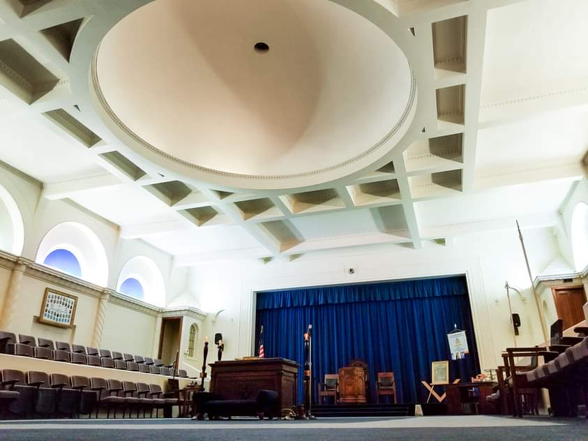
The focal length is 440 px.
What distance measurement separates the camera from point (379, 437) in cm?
212

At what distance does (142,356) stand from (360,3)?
950 centimetres

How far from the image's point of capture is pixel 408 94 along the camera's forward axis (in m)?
6.78

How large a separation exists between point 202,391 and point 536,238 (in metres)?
9.24

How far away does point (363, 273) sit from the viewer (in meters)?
12.6

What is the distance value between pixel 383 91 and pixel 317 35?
146 cm

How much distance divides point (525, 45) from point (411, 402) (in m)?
8.51

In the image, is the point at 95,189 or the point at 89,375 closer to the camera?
the point at 89,375

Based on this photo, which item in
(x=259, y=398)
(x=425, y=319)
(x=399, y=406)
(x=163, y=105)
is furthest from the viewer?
(x=425, y=319)

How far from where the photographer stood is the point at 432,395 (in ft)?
37.0

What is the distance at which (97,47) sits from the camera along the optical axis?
554 cm

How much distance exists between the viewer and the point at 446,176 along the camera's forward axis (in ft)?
29.2

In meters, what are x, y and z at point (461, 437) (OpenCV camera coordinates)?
(0.74, 0.96, 1.94)

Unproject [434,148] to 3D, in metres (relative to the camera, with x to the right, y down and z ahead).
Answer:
(2.57, -1.30, 7.98)

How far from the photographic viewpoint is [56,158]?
332 inches

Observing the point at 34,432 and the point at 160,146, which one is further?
the point at 160,146

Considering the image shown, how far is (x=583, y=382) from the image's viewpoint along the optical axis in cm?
386

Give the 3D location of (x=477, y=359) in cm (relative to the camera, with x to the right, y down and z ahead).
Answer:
(472, 358, 1125)

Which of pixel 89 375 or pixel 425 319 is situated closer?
pixel 89 375

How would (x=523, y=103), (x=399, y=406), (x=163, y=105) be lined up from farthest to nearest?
(x=399, y=406) → (x=163, y=105) → (x=523, y=103)

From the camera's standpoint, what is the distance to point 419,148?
7.95m

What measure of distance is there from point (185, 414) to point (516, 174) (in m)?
8.10

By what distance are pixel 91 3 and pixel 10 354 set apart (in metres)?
4.98
